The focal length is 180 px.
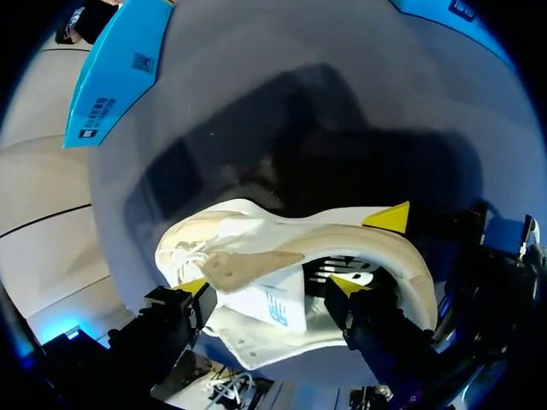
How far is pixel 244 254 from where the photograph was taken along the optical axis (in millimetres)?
99

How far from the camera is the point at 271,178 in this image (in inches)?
7.15

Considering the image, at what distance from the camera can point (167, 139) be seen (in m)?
0.223

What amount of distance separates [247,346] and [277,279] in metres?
0.059

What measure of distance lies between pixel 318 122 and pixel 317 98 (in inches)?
1.02

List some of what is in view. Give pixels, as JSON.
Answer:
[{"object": "raised tongue", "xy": [257, 295]}]

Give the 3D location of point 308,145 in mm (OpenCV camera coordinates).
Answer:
(34, -61, 163)

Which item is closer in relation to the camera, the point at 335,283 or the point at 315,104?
the point at 335,283

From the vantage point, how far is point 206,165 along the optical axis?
20.6cm

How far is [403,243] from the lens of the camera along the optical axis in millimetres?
92

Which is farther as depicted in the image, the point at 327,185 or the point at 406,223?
the point at 327,185

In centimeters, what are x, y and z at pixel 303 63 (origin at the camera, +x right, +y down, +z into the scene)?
(3.3, -15.4, 14.3)

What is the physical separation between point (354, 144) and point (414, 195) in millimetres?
78

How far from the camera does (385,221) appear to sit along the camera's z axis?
0.361ft

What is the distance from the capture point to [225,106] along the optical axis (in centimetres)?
18.2

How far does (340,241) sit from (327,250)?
1.0 centimetres

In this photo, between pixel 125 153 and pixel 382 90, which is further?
pixel 125 153

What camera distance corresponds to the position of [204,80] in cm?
18.4
